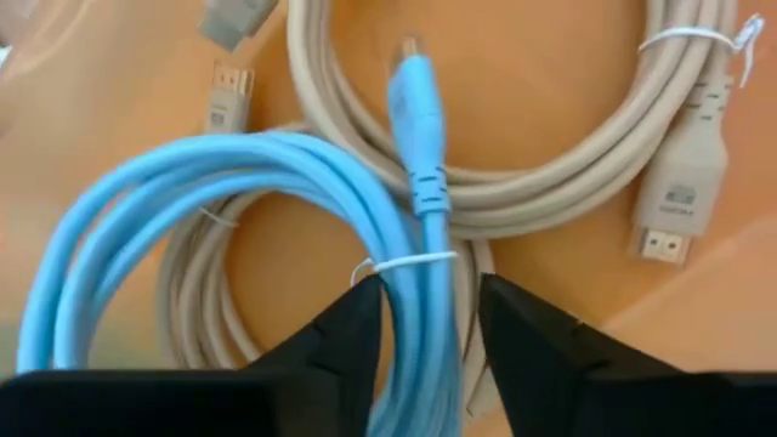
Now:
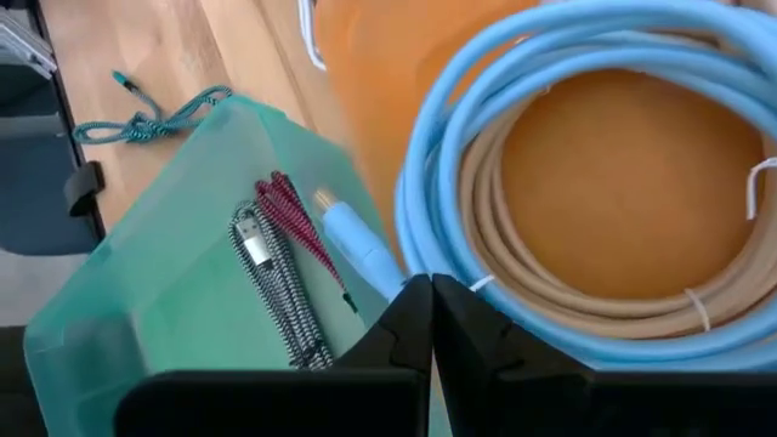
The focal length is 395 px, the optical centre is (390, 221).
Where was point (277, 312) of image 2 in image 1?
out of view
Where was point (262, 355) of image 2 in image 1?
out of view
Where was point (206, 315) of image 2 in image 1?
out of view
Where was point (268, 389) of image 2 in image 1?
on the gripper
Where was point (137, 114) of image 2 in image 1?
out of view
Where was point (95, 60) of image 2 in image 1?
out of view
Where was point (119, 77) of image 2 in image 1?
out of view
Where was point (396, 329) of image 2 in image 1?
on the gripper
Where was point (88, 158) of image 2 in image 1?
out of view
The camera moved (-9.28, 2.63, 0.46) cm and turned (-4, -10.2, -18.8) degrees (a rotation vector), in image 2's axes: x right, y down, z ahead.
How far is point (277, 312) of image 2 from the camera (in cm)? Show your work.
In image 1: out of view, so can't triangulate
Depth by eye ≈ 23.1 cm
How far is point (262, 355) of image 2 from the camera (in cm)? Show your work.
In image 1: out of view, so can't triangulate
Depth by eye ≈ 25.1 cm
